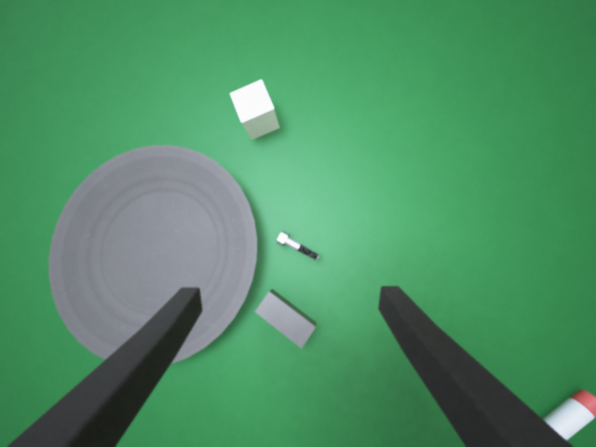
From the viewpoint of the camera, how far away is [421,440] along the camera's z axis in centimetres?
18.6

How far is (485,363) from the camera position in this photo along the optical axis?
189 mm

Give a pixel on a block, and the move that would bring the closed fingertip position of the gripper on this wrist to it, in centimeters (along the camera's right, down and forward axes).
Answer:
(286, 318), offset (-0.7, 4.4, 8.5)

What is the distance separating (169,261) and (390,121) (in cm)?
25.6

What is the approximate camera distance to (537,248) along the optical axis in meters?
0.198

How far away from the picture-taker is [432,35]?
0.233 meters

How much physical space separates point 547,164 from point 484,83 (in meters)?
0.095

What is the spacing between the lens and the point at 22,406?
0.718 ft

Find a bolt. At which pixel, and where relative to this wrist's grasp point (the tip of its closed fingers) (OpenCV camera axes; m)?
[294,245], offset (0.000, -0.016, 0.097)

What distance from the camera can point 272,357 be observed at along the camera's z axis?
205mm

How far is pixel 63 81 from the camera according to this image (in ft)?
0.875

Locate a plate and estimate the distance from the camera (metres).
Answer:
(152, 247), 0.225 metres

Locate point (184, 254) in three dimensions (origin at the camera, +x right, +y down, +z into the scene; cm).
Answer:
(-11.0, 3.0, 22.1)

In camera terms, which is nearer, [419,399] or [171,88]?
[419,399]

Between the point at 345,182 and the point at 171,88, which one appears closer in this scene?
the point at 345,182

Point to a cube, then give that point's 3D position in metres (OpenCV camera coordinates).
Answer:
(255, 110), at (-0.038, -0.102, 0.204)

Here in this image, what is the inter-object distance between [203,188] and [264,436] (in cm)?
22.9

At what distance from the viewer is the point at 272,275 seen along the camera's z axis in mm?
215

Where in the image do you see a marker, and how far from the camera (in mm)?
(573, 413), 169 mm

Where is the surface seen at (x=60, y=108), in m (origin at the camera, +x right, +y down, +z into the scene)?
(-0.273, -0.132, 0.262)

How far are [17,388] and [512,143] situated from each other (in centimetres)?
52.9
